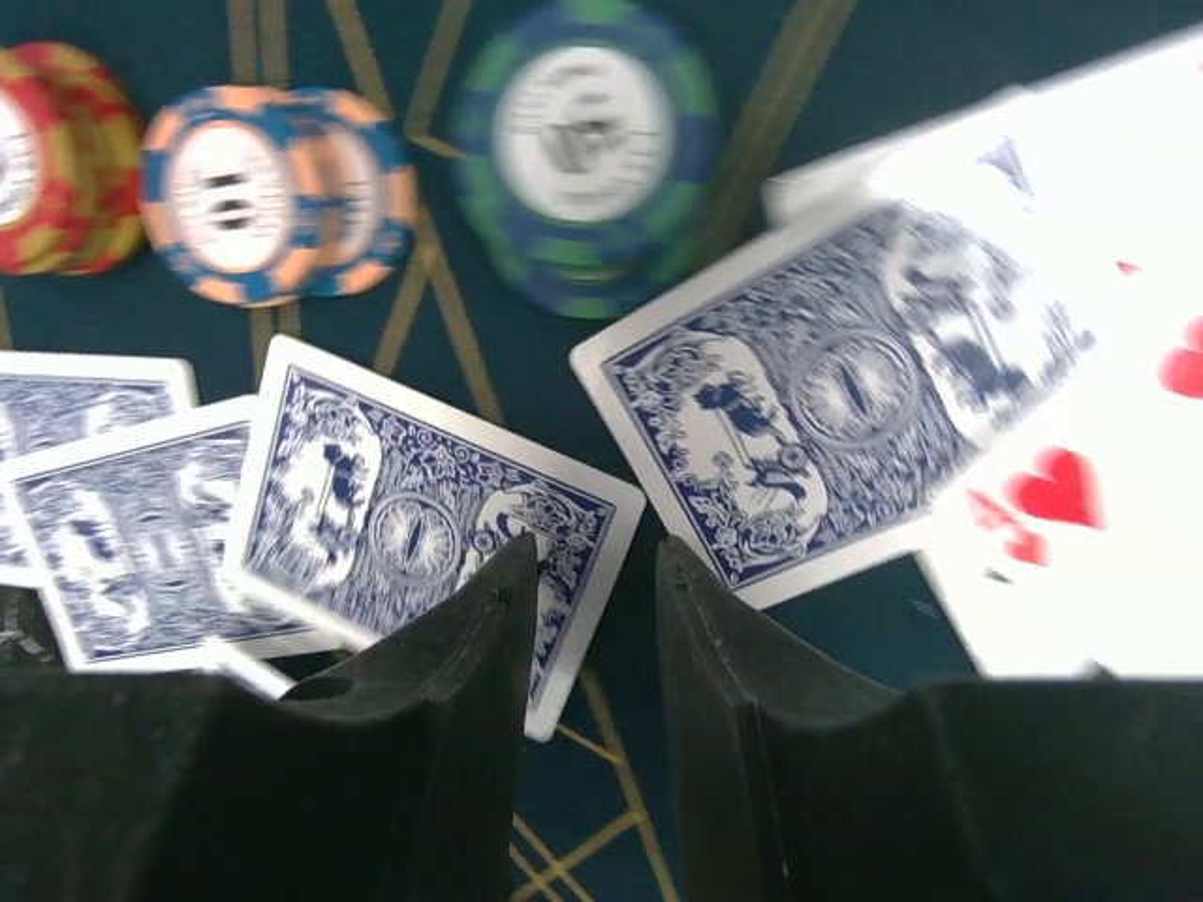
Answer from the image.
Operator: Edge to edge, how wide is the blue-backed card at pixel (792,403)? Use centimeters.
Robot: 5.7 centimeters wide.
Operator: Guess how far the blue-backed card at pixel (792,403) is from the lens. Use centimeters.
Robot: The camera is 13.6 centimeters from the blue-backed card at pixel (792,403).
